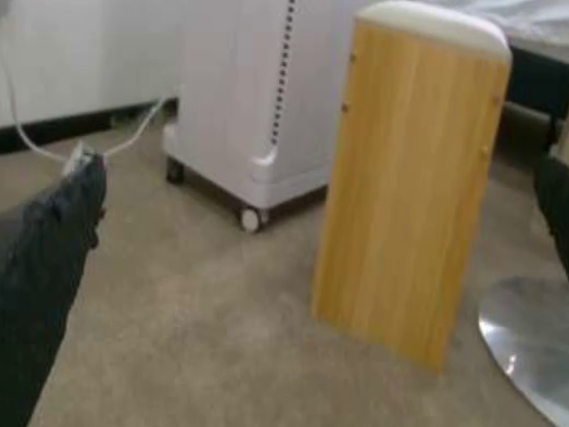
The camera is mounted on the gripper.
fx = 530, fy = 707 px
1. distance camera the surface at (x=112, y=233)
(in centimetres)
104 cm.
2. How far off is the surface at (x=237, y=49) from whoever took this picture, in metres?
It's roughly 1.09 m from the lens.
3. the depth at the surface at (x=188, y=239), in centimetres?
The camera is 108 cm from the surface at (x=188, y=239).
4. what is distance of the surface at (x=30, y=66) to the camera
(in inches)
Maybe 49 in.
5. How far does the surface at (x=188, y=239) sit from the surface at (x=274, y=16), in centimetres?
Estimated: 38 cm.
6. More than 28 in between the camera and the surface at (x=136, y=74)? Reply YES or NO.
YES
